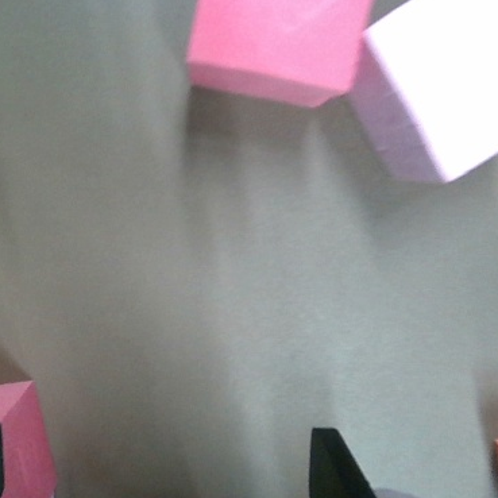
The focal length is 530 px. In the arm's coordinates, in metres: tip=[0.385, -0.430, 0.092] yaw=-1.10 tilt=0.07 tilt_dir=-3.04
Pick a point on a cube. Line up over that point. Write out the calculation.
Cube: at (475, 62)
Where the gripper would land: (175, 347)
Offset right in the picture ≈ 0.112 m
Offset up in the picture ≈ 0.123 m
Picture right, in the arm's axes = (cos(yaw), sin(yaw)) = (cos(-1.10), sin(-1.10)) = (0.454, -0.891)
Picture up, in the arm's axes = (-sin(yaw), cos(yaw)) = (0.891, 0.454)
Move = offset right × picture right + offset up × picture up = 0.112 × (0.454, -0.891) + 0.123 × (0.891, 0.454) = (0.160, -0.044) m
New position = tip + move = (0.385, -0.430) + (0.160, -0.044) = (0.545, -0.474) m
Length of the move = √(0.160² + (-0.044)²) = 0.166 m
Lined up before the move (within 0.02 m)? 0.166 ≥ 0.02, so no
